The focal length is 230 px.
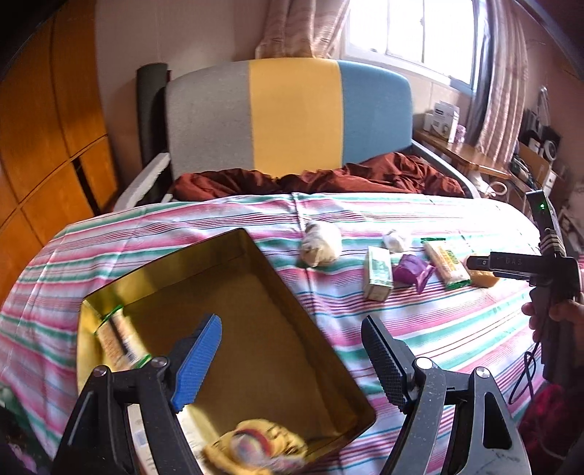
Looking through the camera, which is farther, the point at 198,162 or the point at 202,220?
the point at 198,162

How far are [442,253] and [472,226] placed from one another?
0.214 metres

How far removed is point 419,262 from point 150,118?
114.7 cm

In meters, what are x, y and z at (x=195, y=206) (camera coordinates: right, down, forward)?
(-0.195, -0.099, 0.421)

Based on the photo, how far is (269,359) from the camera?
0.225 metres

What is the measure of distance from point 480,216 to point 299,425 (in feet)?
2.085

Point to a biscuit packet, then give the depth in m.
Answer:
[122,344], 0.204 m

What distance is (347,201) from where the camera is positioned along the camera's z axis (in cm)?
44.0

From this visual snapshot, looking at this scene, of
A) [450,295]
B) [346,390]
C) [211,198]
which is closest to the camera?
[346,390]

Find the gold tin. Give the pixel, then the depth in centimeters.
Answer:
[329, 351], 18.6 centimeters

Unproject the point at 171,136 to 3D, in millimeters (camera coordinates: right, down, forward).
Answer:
(-513, -514, 766)

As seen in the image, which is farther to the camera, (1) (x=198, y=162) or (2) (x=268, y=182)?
(1) (x=198, y=162)

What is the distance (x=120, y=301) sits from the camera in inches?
10.10

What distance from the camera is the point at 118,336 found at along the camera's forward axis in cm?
21.1

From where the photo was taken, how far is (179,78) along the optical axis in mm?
653

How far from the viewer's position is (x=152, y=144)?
2.670 feet

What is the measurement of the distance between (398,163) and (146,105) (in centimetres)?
109.2

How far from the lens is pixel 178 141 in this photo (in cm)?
78.5

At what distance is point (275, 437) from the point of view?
0.413 ft
